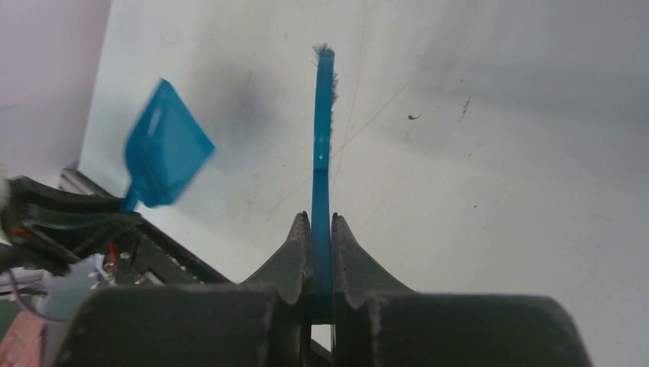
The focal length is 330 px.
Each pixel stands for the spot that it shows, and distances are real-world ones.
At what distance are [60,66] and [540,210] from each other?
93.0 cm

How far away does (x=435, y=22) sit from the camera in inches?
11.93

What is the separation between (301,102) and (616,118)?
0.284 m

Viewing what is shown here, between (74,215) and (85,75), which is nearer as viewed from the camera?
(74,215)

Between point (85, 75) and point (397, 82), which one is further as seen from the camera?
point (85, 75)

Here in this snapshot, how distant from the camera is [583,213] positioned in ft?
0.765

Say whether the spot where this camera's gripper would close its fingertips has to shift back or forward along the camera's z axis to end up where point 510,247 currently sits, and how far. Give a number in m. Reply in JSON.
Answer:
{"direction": "forward", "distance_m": 0.108}

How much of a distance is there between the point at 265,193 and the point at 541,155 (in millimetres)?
290

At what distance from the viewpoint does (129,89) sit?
631 millimetres

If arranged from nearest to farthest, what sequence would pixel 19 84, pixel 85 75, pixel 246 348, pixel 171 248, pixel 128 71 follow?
pixel 246 348, pixel 171 248, pixel 128 71, pixel 19 84, pixel 85 75

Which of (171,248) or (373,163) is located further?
(171,248)

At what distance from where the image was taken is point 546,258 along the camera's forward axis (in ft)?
0.799

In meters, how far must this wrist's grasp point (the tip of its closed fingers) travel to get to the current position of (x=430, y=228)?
0.173

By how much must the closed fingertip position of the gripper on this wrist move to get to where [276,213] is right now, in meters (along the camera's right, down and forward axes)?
(-0.059, 0.019, 0.246)

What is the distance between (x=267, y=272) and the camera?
8.2cm

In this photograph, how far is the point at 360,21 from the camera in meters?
0.349

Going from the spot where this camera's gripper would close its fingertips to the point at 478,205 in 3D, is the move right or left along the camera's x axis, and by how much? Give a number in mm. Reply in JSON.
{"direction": "right", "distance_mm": 127}

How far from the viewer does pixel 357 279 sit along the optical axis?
78 mm

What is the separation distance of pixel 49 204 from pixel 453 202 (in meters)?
0.399

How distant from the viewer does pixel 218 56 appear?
48.0 centimetres

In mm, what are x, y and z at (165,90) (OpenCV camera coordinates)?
(-179, -103, 364)

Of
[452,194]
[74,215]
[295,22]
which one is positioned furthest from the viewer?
[295,22]

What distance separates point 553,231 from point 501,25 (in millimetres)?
171

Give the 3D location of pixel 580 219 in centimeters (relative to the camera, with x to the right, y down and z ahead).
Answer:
(18.1, 2.6, 23.4)

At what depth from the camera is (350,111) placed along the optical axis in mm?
348

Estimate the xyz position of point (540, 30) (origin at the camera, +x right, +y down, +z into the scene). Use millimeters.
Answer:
(167, -119, 255)

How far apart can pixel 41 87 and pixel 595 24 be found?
0.945 meters
